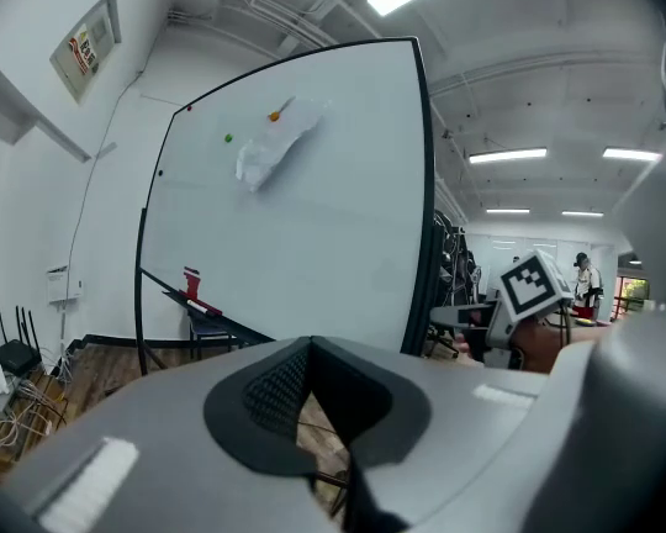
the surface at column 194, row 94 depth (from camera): 37 inches.
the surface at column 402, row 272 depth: 14 inches.
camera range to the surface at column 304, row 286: 16 inches.
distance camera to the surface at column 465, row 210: 159 inches.
